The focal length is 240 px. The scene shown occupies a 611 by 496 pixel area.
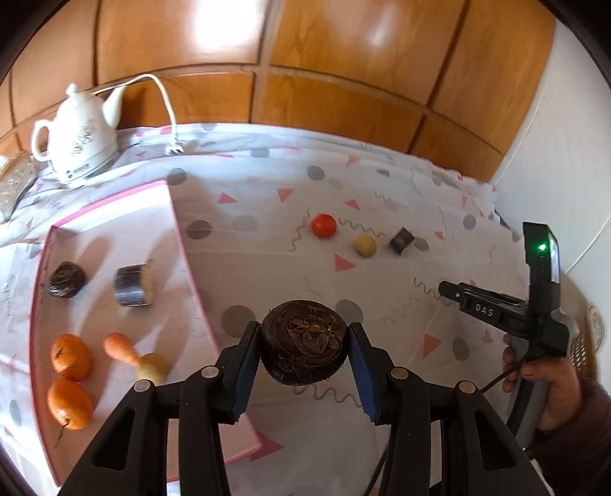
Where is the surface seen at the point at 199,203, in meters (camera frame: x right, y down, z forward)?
(-0.132, -0.079, 0.271)

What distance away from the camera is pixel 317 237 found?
279 mm

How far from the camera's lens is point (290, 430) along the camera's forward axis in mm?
142

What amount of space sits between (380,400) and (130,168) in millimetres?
396

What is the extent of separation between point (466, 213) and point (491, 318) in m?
0.293

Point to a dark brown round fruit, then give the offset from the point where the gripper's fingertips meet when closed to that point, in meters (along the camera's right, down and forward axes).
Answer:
(304,345), offset (0.001, 0.000, -0.033)

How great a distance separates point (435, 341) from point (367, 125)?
1.508 ft

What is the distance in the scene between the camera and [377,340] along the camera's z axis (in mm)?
207

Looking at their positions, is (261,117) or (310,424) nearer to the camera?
(310,424)

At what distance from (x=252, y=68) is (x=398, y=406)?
0.513 meters

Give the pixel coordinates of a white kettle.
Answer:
(82, 147)

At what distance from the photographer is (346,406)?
0.525 feet

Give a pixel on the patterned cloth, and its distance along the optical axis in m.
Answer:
(382, 183), 0.394 m

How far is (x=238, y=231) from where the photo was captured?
0.257m

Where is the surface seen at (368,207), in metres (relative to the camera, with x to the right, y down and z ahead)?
(0.101, -0.090, 0.348)

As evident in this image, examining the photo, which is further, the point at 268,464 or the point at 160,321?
the point at 160,321

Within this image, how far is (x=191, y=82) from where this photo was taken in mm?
314

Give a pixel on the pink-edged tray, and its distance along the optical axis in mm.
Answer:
[167,254], 211 mm

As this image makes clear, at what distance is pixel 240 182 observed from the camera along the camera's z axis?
1.033 ft

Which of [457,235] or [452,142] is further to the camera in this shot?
[452,142]

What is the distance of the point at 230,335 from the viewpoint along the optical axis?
0.180 meters
